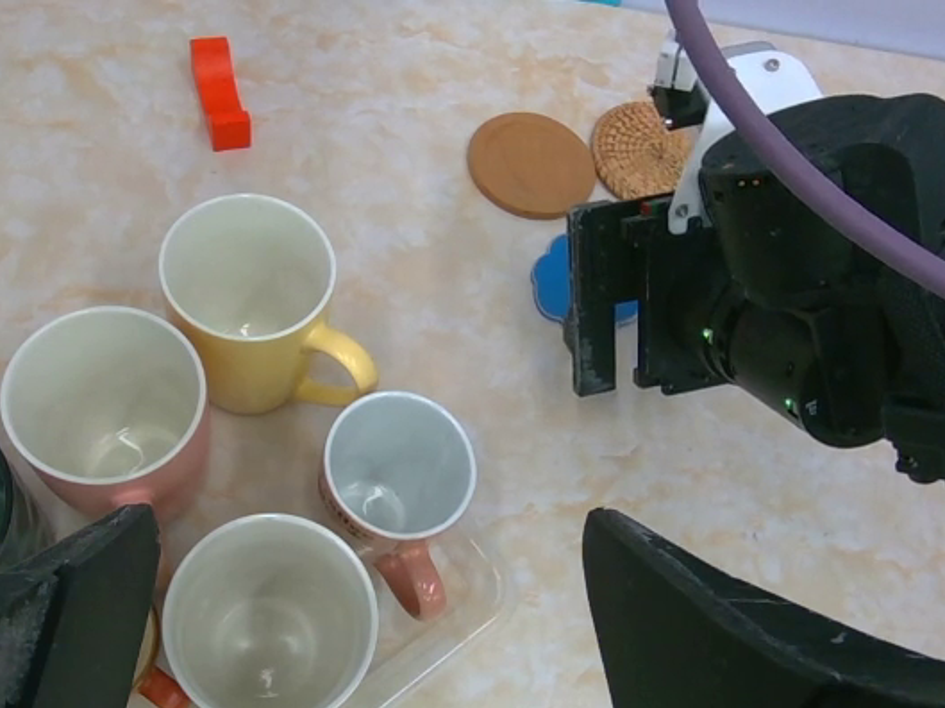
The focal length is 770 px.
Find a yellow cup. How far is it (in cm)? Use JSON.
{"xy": [243, 258], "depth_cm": 39.5}
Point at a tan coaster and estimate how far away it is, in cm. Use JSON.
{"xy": [527, 156], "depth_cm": 53.4}
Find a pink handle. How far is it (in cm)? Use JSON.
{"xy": [406, 567], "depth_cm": 34.2}
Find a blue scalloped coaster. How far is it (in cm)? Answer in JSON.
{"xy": [549, 272], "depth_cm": 49.8}
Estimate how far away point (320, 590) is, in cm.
34.1
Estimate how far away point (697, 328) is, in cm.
34.5
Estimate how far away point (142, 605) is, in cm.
13.9
